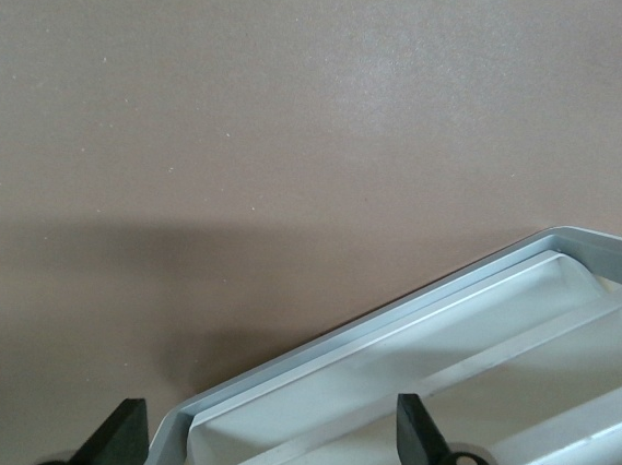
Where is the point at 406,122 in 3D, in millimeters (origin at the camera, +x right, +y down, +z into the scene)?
(55, -64, 251)

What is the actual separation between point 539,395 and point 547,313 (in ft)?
0.283

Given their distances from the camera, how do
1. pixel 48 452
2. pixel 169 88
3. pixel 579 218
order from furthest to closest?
1. pixel 48 452
2. pixel 579 218
3. pixel 169 88

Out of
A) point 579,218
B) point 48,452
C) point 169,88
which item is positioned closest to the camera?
point 169,88

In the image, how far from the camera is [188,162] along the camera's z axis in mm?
251

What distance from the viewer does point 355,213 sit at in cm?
26.1

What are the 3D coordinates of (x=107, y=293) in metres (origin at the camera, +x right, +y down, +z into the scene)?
(-0.130, 0.039, 0.266)

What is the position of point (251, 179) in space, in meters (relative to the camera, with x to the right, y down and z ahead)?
(-0.036, -0.032, 0.254)

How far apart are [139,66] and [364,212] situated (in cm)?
15.5

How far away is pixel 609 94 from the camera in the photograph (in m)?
0.252

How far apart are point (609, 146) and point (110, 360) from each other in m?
0.343

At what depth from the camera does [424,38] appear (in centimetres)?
24.1

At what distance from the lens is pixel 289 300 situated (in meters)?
0.272

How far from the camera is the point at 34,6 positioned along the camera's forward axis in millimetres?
229

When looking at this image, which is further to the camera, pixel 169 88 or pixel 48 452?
pixel 48 452

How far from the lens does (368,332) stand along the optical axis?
0.260 m

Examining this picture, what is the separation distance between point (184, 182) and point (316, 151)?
0.267 feet

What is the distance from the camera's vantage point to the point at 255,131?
0.815 ft

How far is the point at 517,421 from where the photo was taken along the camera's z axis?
0.168 meters

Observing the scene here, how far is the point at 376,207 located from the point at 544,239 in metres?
0.101

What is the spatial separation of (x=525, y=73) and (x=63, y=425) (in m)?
0.374

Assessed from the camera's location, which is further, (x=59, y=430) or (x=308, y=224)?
(x=59, y=430)

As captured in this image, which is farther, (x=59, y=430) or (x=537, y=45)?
(x=59, y=430)
